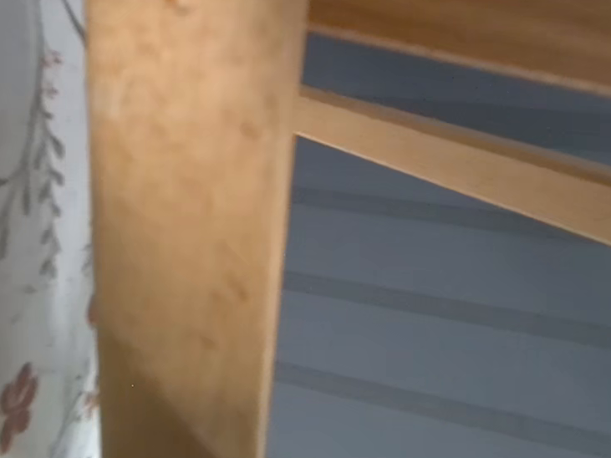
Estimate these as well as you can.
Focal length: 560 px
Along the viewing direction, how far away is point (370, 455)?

about 357 millimeters

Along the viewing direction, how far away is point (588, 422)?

about 361 millimeters

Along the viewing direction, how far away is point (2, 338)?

about 106 millimeters

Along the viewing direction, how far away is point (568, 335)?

about 369 millimeters

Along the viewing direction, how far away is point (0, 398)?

about 108 millimeters

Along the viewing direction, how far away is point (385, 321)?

about 371 millimeters

